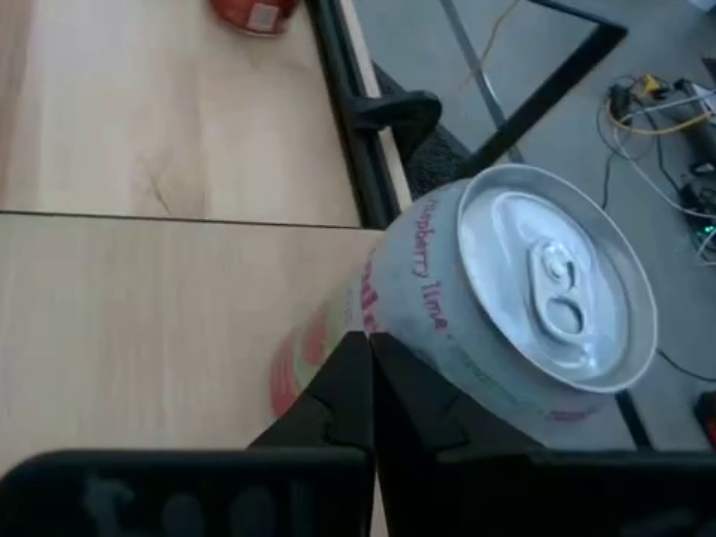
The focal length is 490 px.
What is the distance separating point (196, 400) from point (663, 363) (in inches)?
76.64

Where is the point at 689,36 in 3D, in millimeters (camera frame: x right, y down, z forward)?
(2162, -1519, 3321)

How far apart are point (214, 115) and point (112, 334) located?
17.5 cm

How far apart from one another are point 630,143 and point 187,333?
261.4cm

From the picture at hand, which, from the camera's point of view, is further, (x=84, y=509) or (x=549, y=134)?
(x=549, y=134)

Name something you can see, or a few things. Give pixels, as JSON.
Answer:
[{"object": "pink-and-white sparkling-water can", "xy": [512, 305]}]

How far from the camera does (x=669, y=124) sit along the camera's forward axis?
2532mm

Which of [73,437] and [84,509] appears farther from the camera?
[73,437]

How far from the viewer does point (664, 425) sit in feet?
5.289

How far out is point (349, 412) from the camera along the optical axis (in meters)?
0.068

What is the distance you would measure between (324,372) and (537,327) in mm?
55

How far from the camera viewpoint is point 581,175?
206.6 centimetres

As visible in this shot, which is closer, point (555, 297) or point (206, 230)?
point (555, 297)

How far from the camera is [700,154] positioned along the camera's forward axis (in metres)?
2.490

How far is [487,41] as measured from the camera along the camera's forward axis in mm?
2245

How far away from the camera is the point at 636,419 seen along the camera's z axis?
1566 mm

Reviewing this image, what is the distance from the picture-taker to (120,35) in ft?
0.967

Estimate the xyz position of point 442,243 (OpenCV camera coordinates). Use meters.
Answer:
(0.019, -0.006, 0.115)
